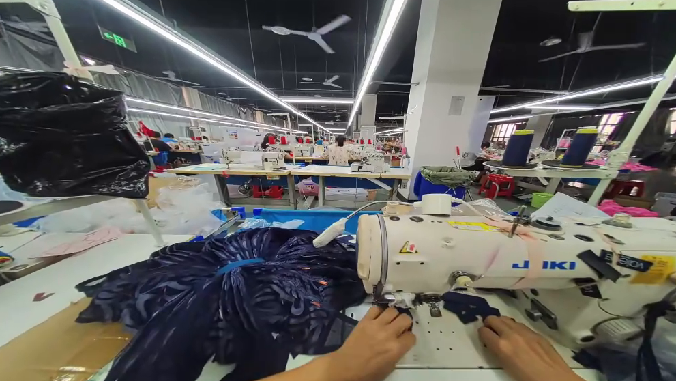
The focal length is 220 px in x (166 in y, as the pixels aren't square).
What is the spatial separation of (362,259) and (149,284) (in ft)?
1.14

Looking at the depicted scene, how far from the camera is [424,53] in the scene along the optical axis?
240.5cm

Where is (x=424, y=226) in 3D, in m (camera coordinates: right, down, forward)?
(0.106, 0.059, 0.254)

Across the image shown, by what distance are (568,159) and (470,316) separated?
0.56m

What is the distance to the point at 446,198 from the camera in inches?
11.87

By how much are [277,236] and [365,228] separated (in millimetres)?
318

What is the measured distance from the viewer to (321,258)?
411mm

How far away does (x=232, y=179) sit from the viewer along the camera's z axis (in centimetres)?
249.2

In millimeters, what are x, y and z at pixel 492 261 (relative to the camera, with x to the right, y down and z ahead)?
(172, 105, 221)

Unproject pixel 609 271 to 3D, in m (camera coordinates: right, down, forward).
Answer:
(0.302, 0.118, 0.211)

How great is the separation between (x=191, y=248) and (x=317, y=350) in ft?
1.10

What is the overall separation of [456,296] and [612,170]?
583 mm

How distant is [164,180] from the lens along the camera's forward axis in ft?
3.53

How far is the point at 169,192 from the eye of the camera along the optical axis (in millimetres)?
754

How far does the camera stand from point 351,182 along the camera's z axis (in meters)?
2.53

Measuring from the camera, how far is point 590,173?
50.1cm

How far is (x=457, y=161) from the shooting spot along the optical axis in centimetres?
288.9
